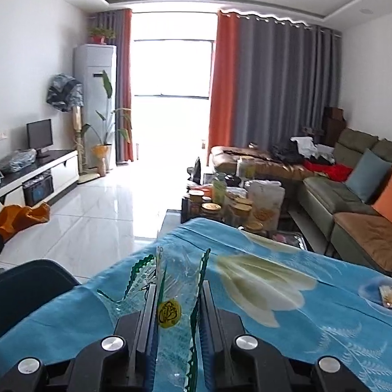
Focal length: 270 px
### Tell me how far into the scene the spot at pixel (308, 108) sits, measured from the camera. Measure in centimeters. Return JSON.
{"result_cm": 362}

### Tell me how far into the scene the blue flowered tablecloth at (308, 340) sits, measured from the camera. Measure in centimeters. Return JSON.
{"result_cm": 27}

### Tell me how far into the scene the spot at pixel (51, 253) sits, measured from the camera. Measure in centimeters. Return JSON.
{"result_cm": 167}

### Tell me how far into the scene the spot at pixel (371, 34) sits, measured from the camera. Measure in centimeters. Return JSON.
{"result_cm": 242}

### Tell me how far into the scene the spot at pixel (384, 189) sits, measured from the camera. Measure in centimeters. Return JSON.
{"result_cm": 181}

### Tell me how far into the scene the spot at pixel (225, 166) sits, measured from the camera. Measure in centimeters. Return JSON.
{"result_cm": 244}

